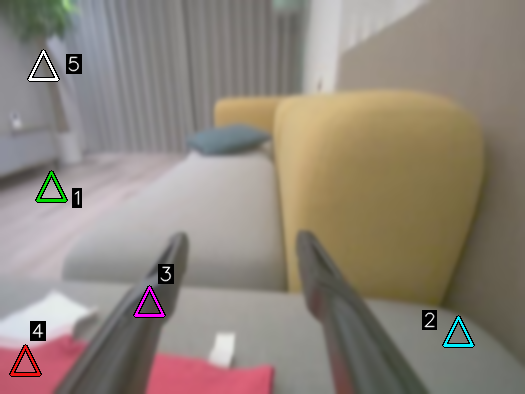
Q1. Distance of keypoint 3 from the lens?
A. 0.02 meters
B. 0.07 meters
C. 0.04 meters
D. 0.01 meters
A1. B

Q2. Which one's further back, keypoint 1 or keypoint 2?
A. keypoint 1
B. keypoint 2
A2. A

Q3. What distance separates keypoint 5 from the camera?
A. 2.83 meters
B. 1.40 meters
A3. A

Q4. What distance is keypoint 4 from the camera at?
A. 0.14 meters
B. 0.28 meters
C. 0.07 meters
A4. B

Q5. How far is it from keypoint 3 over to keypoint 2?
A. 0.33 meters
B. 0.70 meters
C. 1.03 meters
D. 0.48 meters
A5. D

